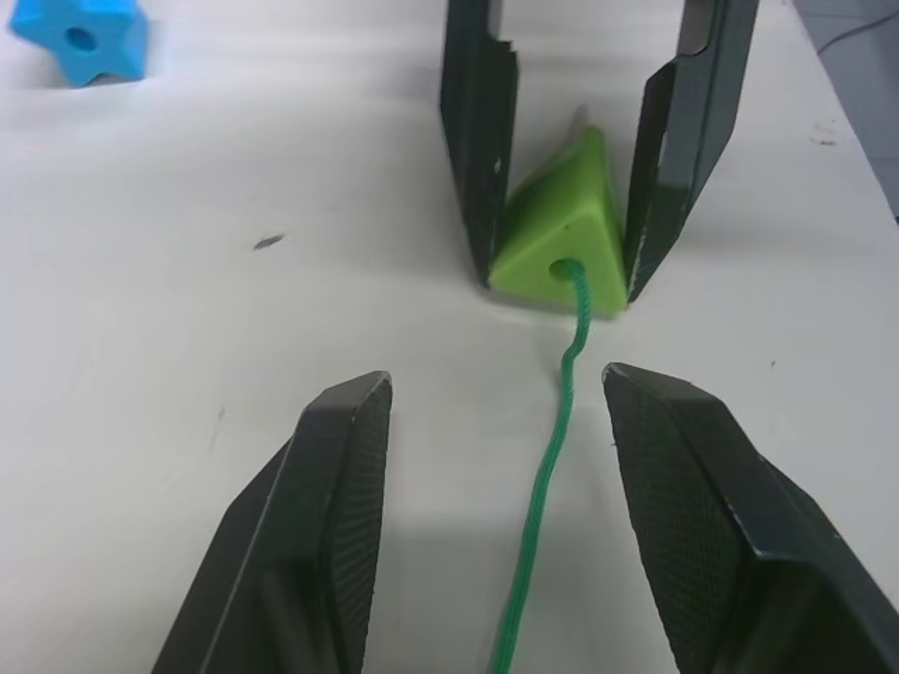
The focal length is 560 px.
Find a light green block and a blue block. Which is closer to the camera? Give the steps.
Light green block: at (559, 214), depth ≈ 11.1 cm
Blue block: at (94, 38), depth ≈ 15.9 cm
Compare the depths: 11.1 < 15.9
Answer: light green block
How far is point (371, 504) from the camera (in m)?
0.080
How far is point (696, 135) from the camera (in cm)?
10.6
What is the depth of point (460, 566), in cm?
10.2
